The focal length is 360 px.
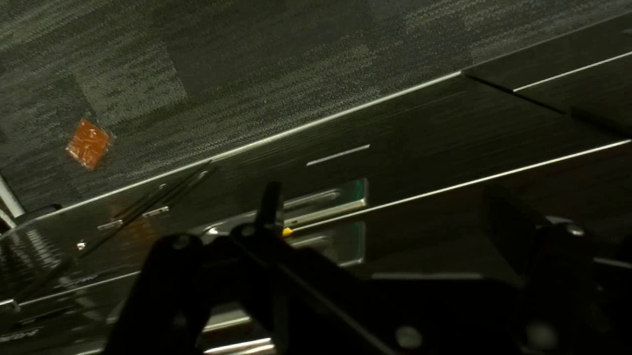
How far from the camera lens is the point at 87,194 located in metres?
1.313

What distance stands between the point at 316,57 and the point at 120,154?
75.1cm

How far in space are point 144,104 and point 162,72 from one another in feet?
0.413

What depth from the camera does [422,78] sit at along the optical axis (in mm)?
1018

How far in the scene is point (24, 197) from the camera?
135.5cm

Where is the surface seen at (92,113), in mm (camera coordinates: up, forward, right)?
(215, 1201, -746)

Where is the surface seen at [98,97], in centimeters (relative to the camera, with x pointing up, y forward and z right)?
(26.4, 117.8, -70.9)

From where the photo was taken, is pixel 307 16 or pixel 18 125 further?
pixel 18 125

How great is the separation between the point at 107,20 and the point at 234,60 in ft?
1.313

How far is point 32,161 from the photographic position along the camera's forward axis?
4.260 ft

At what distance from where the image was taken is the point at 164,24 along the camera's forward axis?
3.492 feet

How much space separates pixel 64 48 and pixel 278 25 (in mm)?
687

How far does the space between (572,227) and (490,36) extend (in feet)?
3.253

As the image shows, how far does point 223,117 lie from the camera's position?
1145 millimetres

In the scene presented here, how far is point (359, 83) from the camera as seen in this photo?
104.7 cm

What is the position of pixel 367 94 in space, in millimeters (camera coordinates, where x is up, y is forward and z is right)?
(245, 1058, 145)

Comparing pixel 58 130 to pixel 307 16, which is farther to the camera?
pixel 58 130

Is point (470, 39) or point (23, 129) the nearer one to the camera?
point (470, 39)

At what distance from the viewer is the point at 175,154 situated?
1214mm

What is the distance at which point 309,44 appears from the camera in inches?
40.47

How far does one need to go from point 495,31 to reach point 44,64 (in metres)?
1.359
